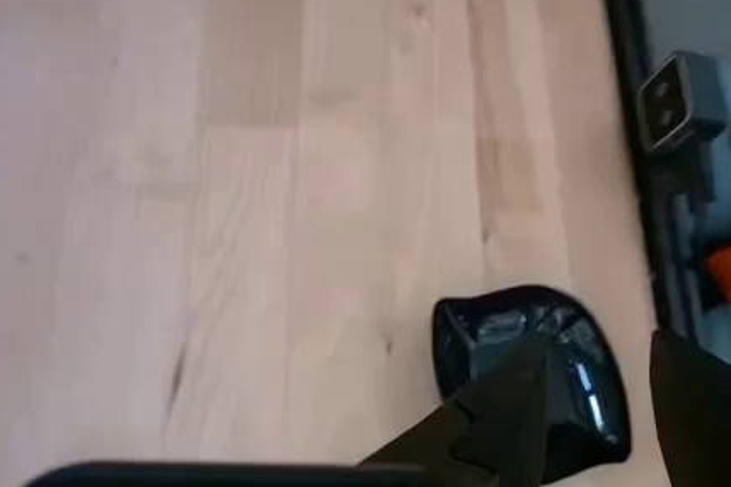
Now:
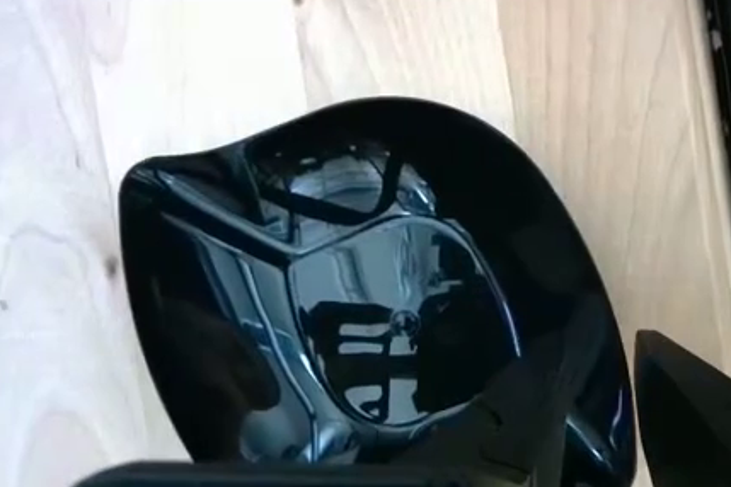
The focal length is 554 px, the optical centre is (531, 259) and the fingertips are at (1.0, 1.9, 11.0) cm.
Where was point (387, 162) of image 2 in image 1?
[551, 307]
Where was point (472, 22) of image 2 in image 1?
[557, 257]
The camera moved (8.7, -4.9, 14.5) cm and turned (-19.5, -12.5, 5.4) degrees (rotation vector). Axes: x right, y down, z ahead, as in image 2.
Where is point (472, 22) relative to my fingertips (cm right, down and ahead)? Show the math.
In image 1: (557, 257)
Lens distortion: small
Without the rotation = (557, 257) rotated by (19.5, 12.5, -5.4) degrees = (678, 47)
Disparity in x = 678 - 472 = 206 px
Pixels from centre = 678 - 531 = 147 px
Depth = (focal length * move right - pixels from centre * move ahead) / disparity = (554 * 8.7 - 147 * 14.5) / 206 = (4819.8 - 2131.5) / 206 = 2688.3 / 206 = 13.1 cm
Right of the camera = (x - centre x) * depth / focal length = (472 - 531) * 13.1 / 554 = -1.4 cm
Down from the camera = (y - centre y) * depth / focal length = (22 - 259) * 13.1 / 554 = -5.6 cm
From the fingertips = (right, down, depth) - fingertips = (-1.4, -5.6, 13.1) - (1.0, 1.9, 11.0) = (-2.4, -7.5, 2.1) cm
Would the fingertips close on that exact spot? no
